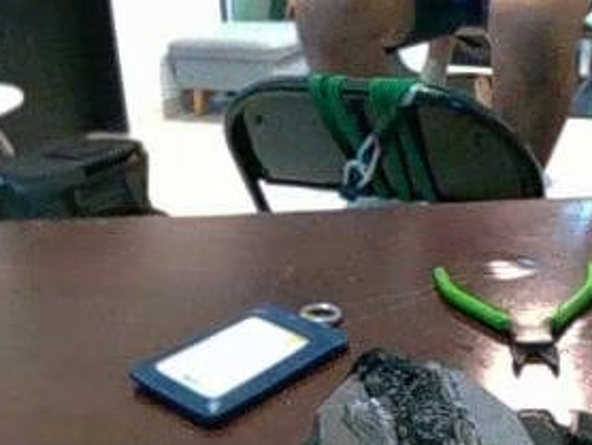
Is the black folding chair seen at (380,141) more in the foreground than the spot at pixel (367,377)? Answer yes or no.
No
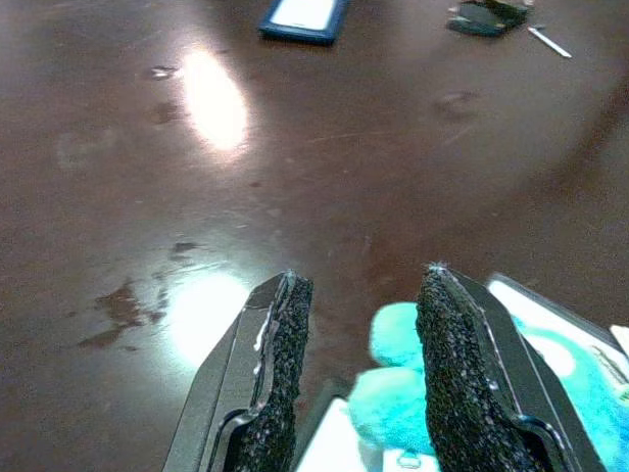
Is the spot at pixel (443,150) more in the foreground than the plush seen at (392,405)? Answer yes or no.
No
